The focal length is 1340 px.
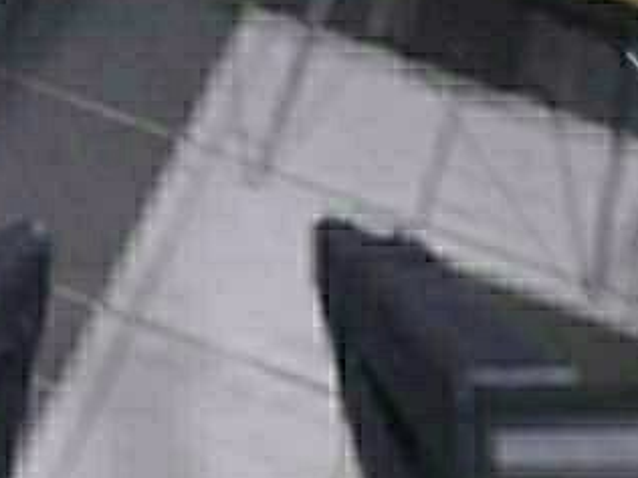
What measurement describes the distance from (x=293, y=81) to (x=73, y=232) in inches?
12.72

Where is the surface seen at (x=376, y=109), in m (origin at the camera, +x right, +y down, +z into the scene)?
(0.077, -0.174, 1.797)

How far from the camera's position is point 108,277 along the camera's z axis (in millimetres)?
1556

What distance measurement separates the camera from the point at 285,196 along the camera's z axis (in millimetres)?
1679

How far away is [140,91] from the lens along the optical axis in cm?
173.2

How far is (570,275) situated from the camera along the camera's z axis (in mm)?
1692

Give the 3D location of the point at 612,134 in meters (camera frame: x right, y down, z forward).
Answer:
(0.399, -0.144, 1.851)

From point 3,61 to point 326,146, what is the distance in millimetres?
437

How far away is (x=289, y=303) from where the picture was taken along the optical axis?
62.44 inches

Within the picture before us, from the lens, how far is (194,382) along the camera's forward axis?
1.496 m

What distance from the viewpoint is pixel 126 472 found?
55.73 inches

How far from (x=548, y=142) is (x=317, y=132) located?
1.034ft

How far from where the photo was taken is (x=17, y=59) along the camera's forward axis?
1.720 m

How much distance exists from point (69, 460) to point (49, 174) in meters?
0.388

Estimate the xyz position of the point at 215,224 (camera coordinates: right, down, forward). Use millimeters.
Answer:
(-127, -17, 1631)

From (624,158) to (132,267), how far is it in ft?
2.255

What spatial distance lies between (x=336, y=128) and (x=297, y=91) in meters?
0.149

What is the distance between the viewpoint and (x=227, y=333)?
1544 mm
